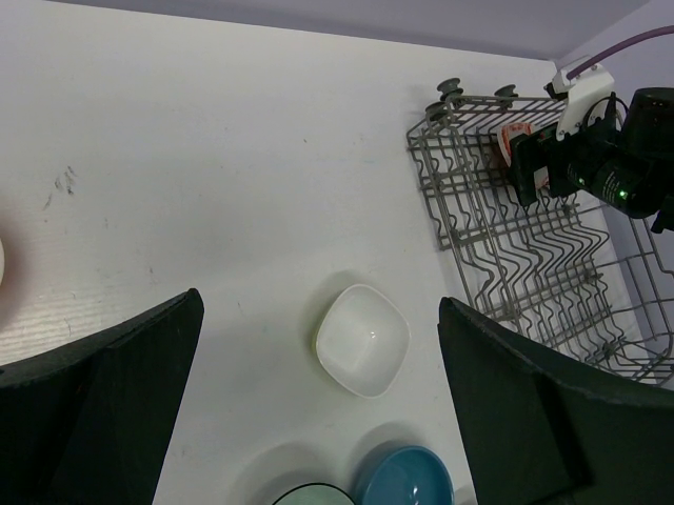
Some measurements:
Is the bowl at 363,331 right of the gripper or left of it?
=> Right.
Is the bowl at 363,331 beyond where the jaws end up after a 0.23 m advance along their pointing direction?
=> No
